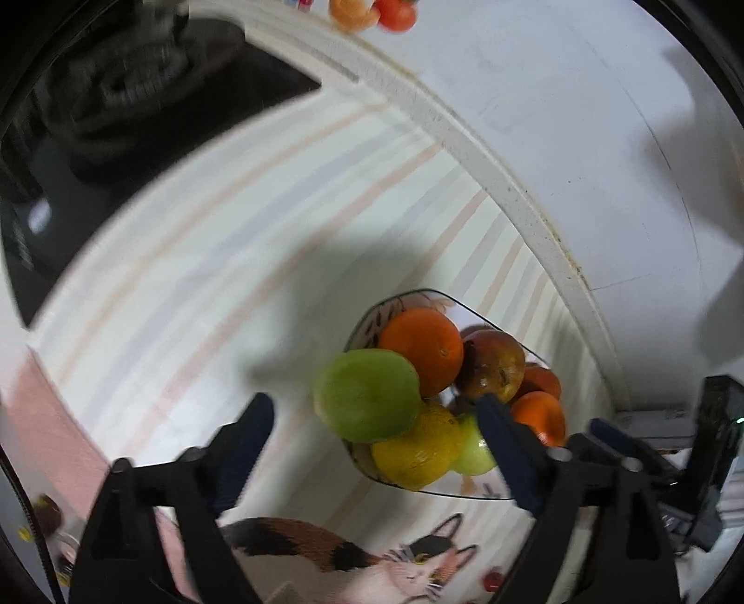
For a 0.92 inches opening, is the green fruit near (367,394) narrow enough?
A: No B: Yes
A
